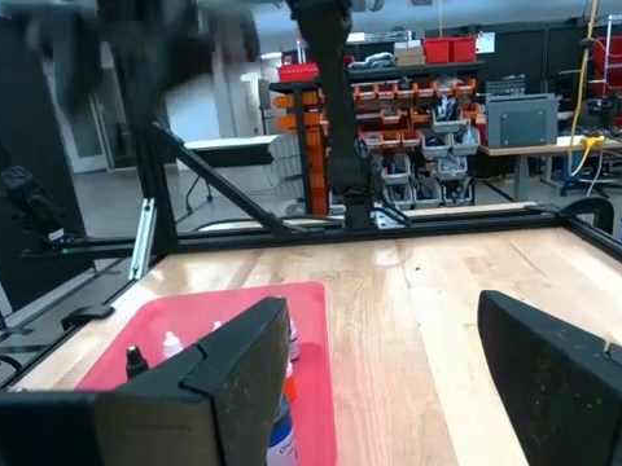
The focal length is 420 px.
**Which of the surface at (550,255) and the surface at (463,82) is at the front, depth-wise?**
surface at (550,255)

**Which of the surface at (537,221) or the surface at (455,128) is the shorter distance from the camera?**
surface at (537,221)

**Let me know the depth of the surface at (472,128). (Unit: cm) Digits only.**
264

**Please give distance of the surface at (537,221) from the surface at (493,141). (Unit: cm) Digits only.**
149

